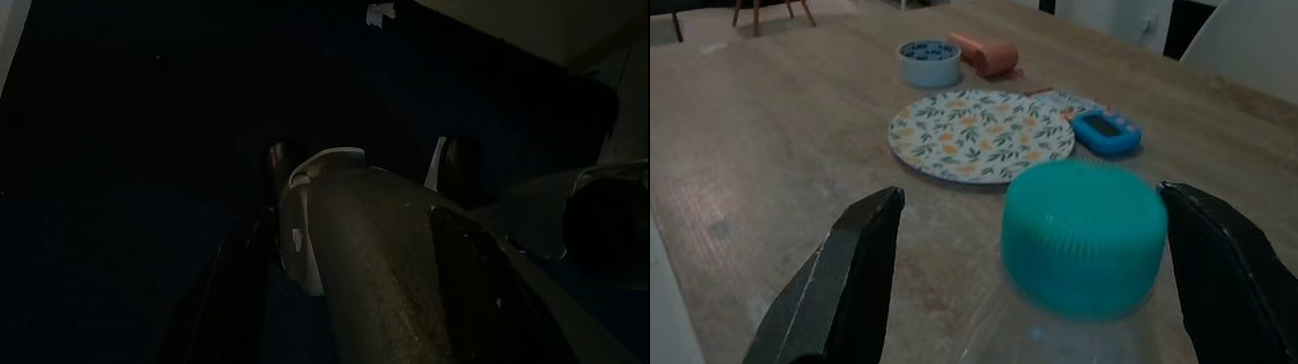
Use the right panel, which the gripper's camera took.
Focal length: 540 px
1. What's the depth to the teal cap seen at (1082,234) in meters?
Close to 0.090 meters.
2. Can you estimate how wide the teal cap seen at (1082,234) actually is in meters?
roughly 0.029 meters
